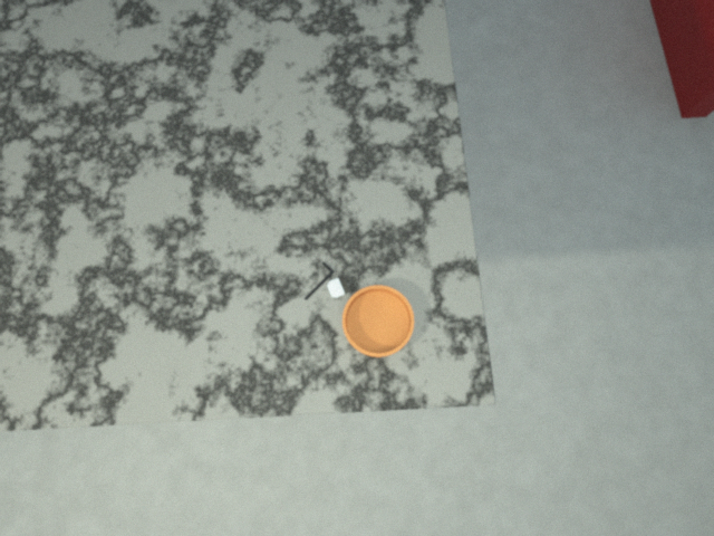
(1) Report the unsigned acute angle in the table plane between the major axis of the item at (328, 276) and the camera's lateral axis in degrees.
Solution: 47
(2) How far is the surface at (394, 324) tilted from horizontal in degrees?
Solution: 0
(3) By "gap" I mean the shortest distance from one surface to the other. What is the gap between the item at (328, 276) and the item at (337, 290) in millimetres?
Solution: 5
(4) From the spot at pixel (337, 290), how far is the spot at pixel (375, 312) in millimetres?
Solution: 62
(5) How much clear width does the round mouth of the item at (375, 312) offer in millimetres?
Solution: 90
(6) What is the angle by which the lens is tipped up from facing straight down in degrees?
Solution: 16
